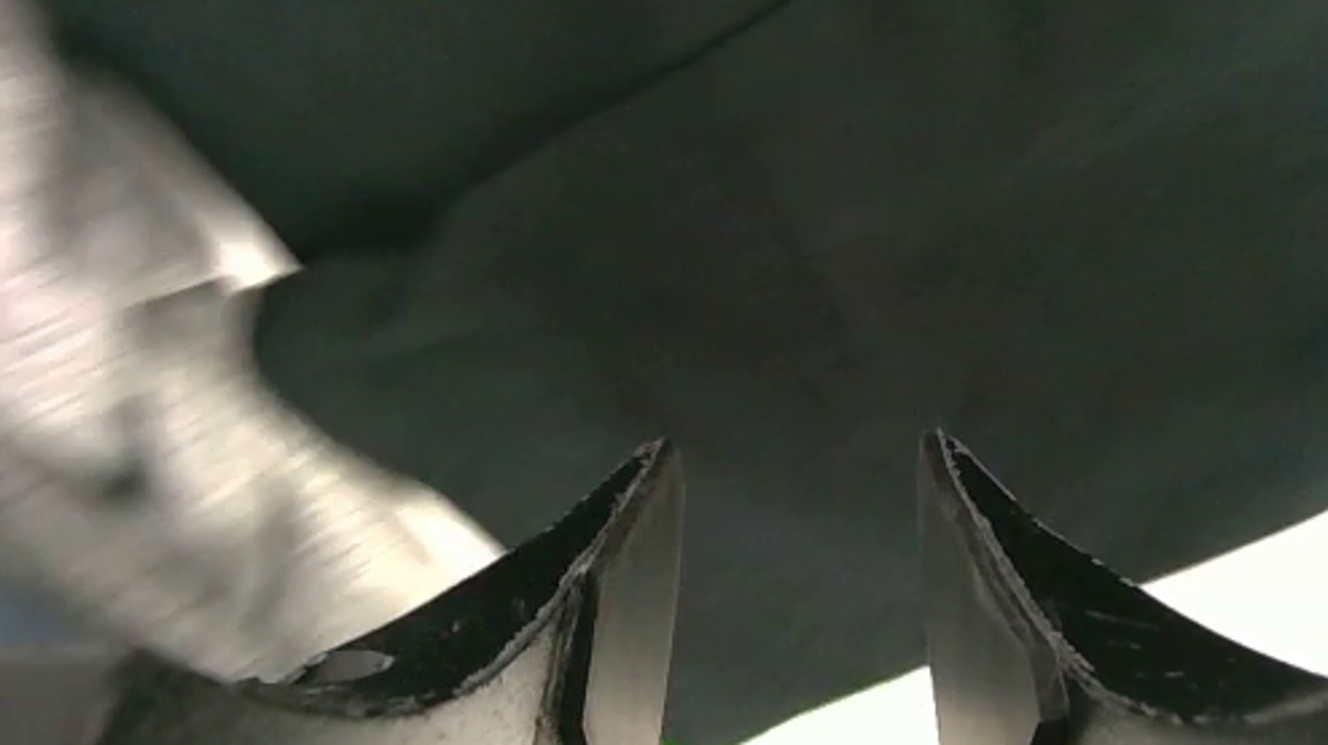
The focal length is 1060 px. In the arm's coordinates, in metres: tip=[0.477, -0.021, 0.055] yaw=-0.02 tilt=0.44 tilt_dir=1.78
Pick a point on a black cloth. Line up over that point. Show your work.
Black cloth: pixel (1108, 79)
Where the gripper would land: (817, 350)
Offset right in the picture ≈ 0.043 m
Offset up in the picture ≈ 0.047 m
Picture right, in the arm's axes = (cos(yaw), sin(yaw)) = (cos(-0.02), sin(-0.02)) = (1.000, -0.020)
Picture up, in the arm's axes = (-sin(yaw), cos(yaw)) = (0.020, 1.000)
Move = offset right * picture right + offset up * picture up = 0.043 * (1.000, -0.020) + 0.047 * (0.020, 1.000) = (0.044, 0.046) m
Goal = tip + move = (0.477, -0.021) + (0.044, 0.046) = (0.521, 0.025) m
Distance to move = sqrt(0.044^2 + 0.046^2) = 0.064 m
Lined up to begin with (within 0.02 m)? 0.064 >= 0.02, so no
